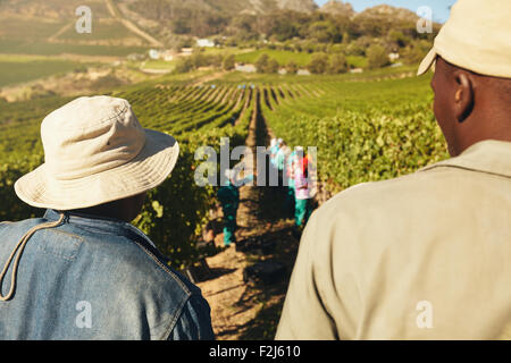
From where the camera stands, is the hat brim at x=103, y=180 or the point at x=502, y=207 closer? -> point at x=502, y=207
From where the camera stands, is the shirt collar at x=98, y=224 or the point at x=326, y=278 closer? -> point at x=326, y=278
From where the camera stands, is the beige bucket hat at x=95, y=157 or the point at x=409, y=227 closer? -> point at x=409, y=227
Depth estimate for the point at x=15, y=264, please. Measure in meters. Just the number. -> 0.74
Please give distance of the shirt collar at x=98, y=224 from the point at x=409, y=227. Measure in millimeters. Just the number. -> 557
